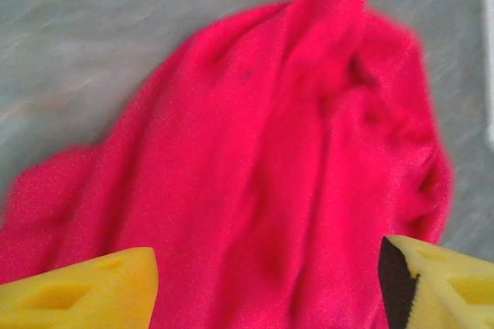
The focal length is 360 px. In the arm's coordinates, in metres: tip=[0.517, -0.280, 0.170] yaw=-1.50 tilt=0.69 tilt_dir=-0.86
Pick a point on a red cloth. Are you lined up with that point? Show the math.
Red cloth: pixel (276, 160)
Where the gripper would land if lowered straight down: (145, 176)
Error right in the image ≈ 0.087 m
Error up in the image ≈ 0.000 m
Image right, in the arm's axes = (cos(yaw), sin(yaw)) = (cos(-1.50), sin(-1.50)) = (0.071, -0.997)
Image up, in the arm's axes = (-sin(yaw), cos(yaw)) = (0.997, 0.071)
Move = error right × image right + error up × image up = 0.087 × (0.071, -0.997) + 0.000 × (0.997, 0.071) = (0.006, -0.087) m
Goal = tip + move = (0.517, -0.280) + (0.006, -0.087) = (0.523, -0.367) m
Distance to move = √(0.006² + (-0.087)²) = 0.087 m
Lined up (within 0.02 m)? 0.087 ≥ 0.02, so no
